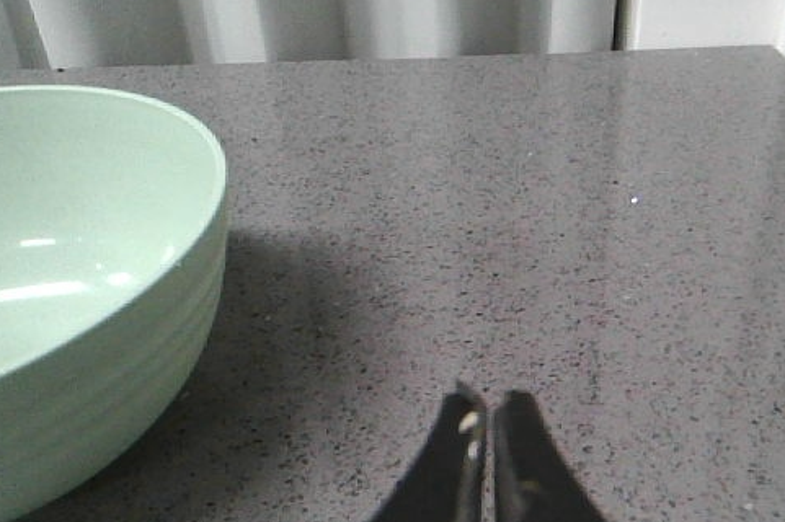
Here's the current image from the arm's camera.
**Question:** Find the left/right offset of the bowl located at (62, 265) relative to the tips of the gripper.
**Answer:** Left 7.4 inches.

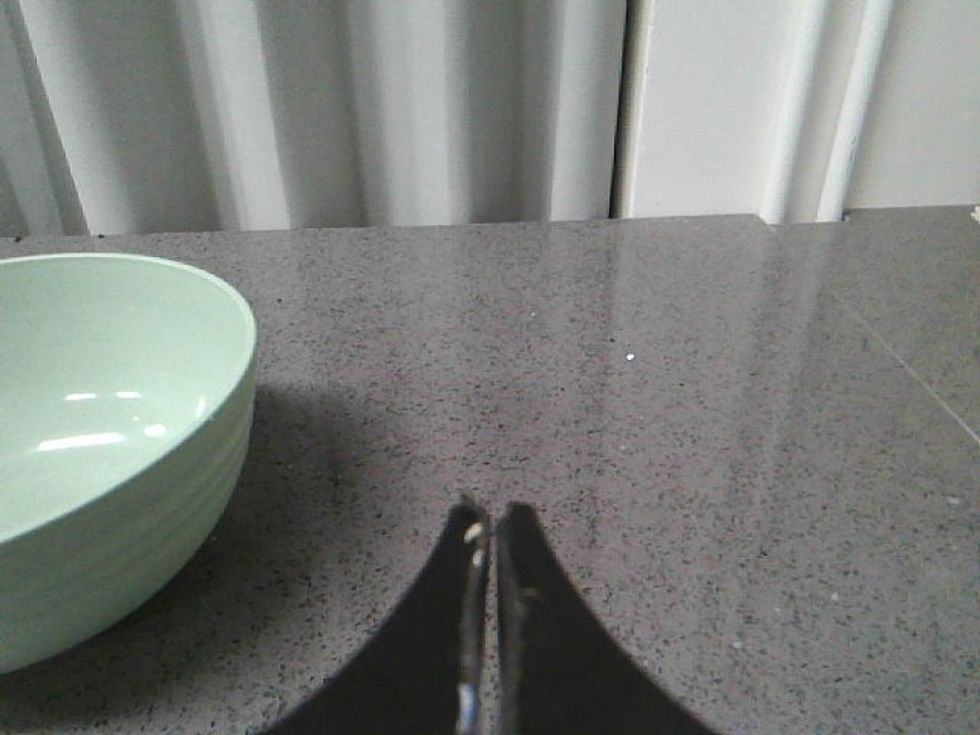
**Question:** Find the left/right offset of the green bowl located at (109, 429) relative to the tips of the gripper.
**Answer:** Left 7.2 inches.

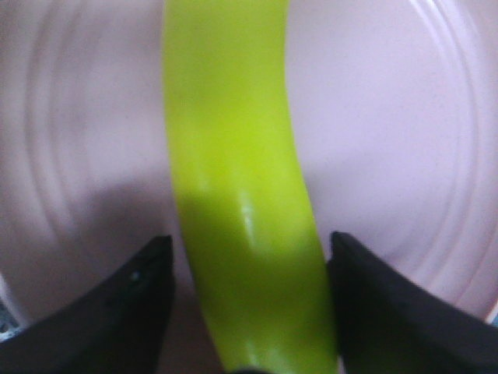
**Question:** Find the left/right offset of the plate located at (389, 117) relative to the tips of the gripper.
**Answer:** Right 2.2 inches.

